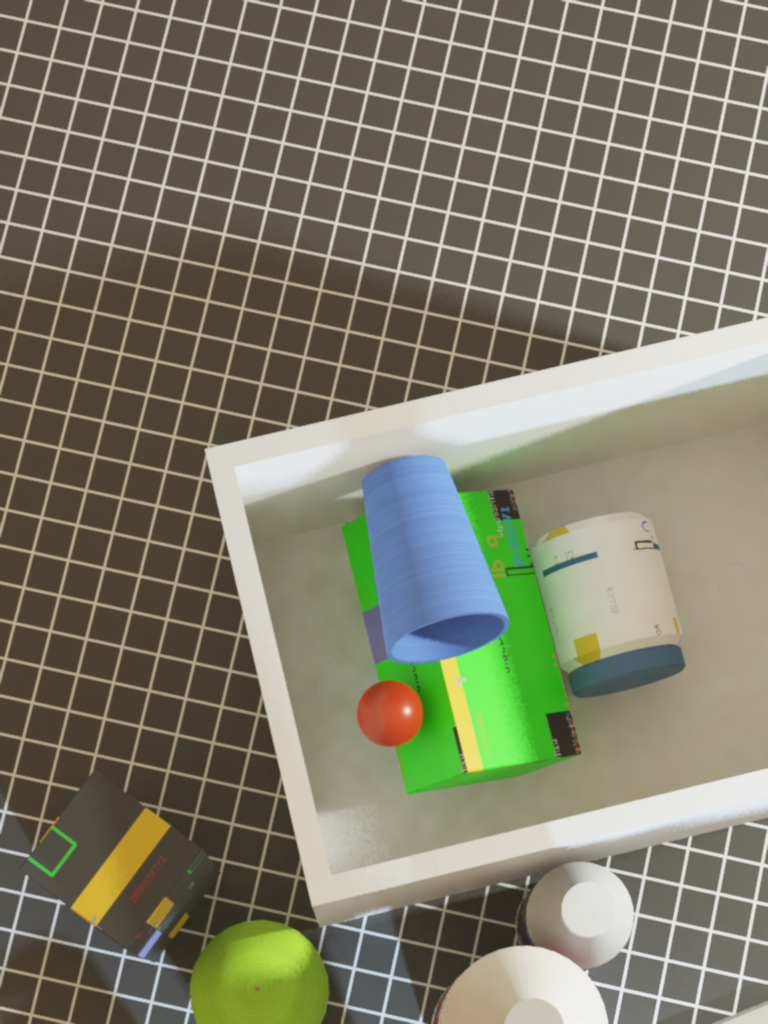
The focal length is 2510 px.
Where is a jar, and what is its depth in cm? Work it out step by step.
Position in the image: (609, 604)
Edge pixels: (586, 519), (631, 688)
Size in pixels = sqrt((631 - 586)**2 + (688 - 519)**2) = 175 px
Real size ~ 11.1 cm
Distance = focal length * real size / size in pixels = 2510 * 11.1 / 175 = 159.2 cm
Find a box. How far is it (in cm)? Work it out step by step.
Position in the image: (121, 868)
Edge pixels: (84, 918), (160, 818)
Size in pixels = sqrt((160 - 84)**2 + (918 - 818)**2) = 126 px
Real size ~ 6.9 cm
Distance = focal length * real size / size in pixels = 2510 * 6.9 / 126 = 137.5 cm
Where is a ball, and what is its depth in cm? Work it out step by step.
Position in the image: (390, 713)
Edge pixels: (390, 680), (390, 746)
Size in pixels = 746 - 680 = 66 px
Real size ~ 3.9 cm
Distance = focal length * real size / size in pixels = 2510 * 3.9 / 66 = 148.3 cm
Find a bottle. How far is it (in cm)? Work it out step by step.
Position in the image: (577, 914)
Edge pixels: (528, 892), (629, 934)
Size in pixels = sqrt((629 - 528)**2 + (934 - 892)**2) = 109 px
Real size ~ 6.3 cm
Distance = focal length * real size / size in pixels = 2510 * 6.3 / 109 = 145.1 cm
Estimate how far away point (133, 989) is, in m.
1.555
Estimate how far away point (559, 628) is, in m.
1.546
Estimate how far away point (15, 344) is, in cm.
164.3
